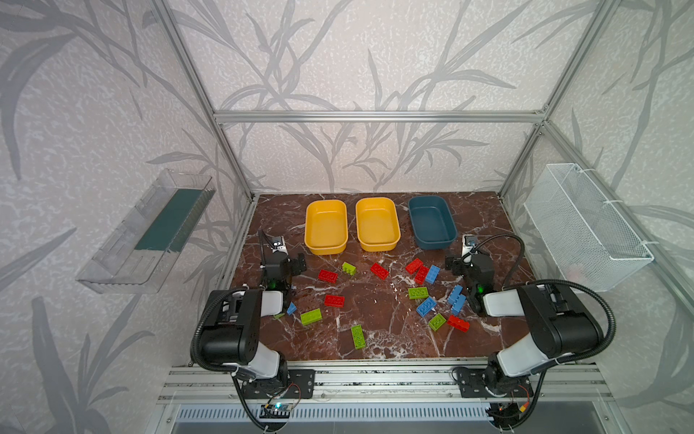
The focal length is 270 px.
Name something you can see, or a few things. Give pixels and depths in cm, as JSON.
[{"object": "red lego", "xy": [412, 267], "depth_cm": 97.8}, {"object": "blue lego beside red pair", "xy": [434, 270], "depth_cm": 96.4}, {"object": "long green lego", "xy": [358, 336], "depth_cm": 81.8}, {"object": "blue lego", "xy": [426, 306], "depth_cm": 88.3}, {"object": "white wire mesh basket", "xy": [595, 246], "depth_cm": 63.5}, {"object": "green lego", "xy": [414, 293], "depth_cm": 90.9}]
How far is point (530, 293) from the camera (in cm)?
50.5
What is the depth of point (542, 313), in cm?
47.8
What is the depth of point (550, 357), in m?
0.461
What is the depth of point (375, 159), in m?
1.131
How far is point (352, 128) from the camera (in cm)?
102.2
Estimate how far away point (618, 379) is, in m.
0.714
